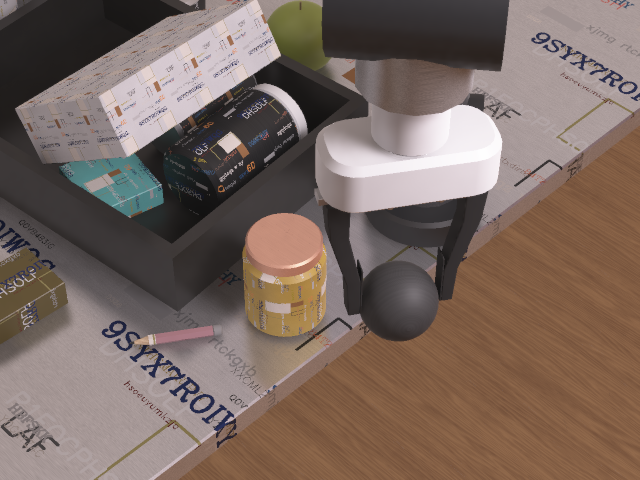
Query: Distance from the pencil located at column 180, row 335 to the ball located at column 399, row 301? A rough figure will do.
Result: 0.4 meters
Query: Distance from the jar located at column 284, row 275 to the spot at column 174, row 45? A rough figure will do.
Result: 0.3 meters
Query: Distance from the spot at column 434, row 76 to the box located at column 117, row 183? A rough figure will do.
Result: 0.7 meters
